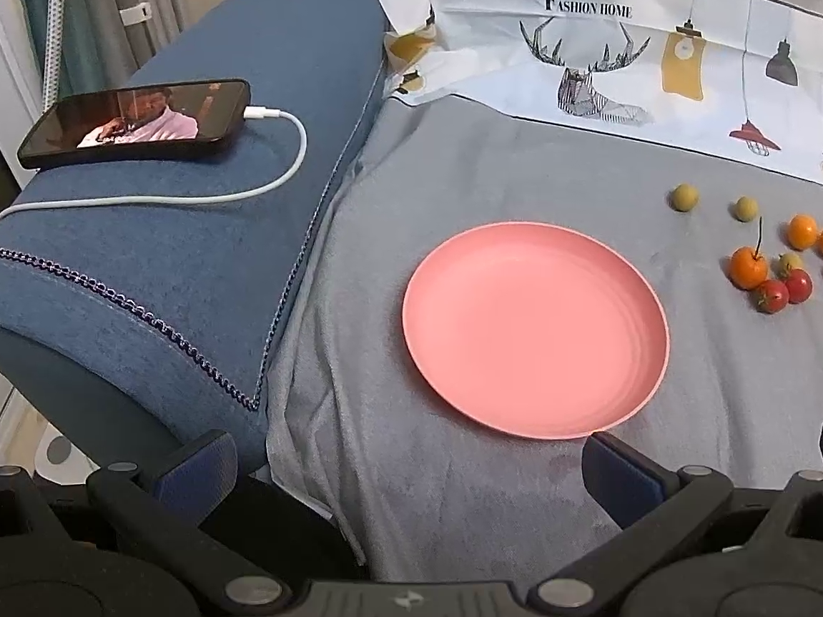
Q: Give me the depth of the phone at [138, 122].
A) 29.8cm
B) 15.2cm
C) 7.7cm
D) 58.7cm
A: A
Q: Let's figure out how wide the empty pink plate at [535, 329] is.
A) 9.8cm
B) 42.0cm
C) 20.2cm
D) 4.7cm
A: C
Q: Find the distance between the blue sofa armrest at [176, 273] and the camera.
A) 18.1cm
B) 26.6cm
A: B
